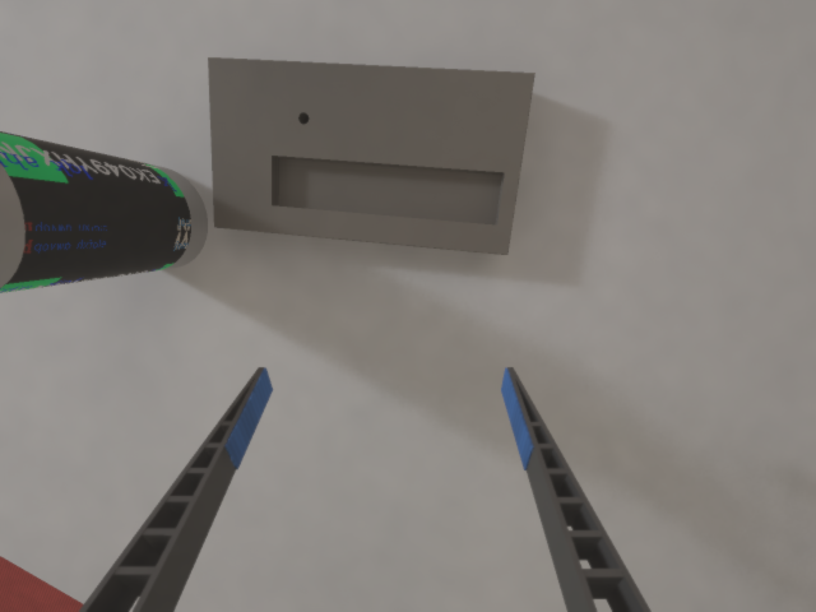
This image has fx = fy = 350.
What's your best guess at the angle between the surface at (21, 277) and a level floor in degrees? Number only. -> 90
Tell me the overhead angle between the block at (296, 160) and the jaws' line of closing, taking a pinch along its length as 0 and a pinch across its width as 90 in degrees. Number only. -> 5
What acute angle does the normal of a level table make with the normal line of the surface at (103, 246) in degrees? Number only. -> 90
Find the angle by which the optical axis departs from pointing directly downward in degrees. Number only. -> 14
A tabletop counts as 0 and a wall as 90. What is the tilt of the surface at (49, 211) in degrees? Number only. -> 90
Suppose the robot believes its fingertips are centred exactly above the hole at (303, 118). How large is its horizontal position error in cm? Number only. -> 13
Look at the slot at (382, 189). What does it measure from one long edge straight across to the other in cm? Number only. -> 3
